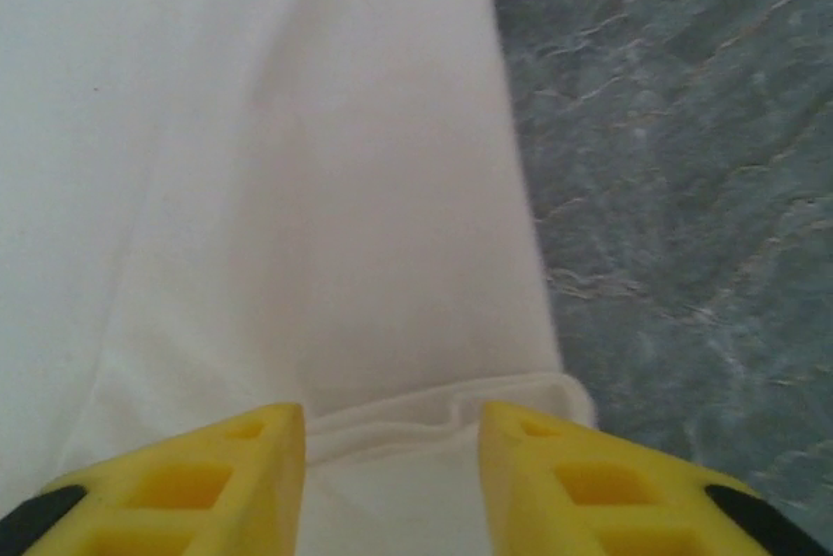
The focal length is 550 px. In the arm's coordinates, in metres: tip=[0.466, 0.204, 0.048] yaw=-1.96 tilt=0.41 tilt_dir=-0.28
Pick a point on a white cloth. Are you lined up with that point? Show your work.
White cloth: pixel (231, 191)
Where the gripper would land: (398, 378)
Gap right in the picture: about -0.035 m
Gap up in the picture: about 0.041 m
Picture right, in the arm's axes = (cos(yaw), sin(yaw)) = (cos(-1.96), sin(-1.96)) = (-0.379, -0.925)
Picture up, in the arm's axes = (-sin(yaw), cos(yaw)) = (0.925, -0.379)
Move = gap right * picture right + gap up * picture up = -0.035 * (-0.379, -0.925) + 0.041 * (0.925, -0.379) = (0.051, 0.017) m
Goal = tip + move = (0.466, 0.204) + (0.051, 0.017) = (0.517, 0.221) m
Distance to move = sqrt(0.051^2 + 0.017^2) = 0.054 m
Lined up (within 0.02 m)? 0.054 >= 0.02, so no
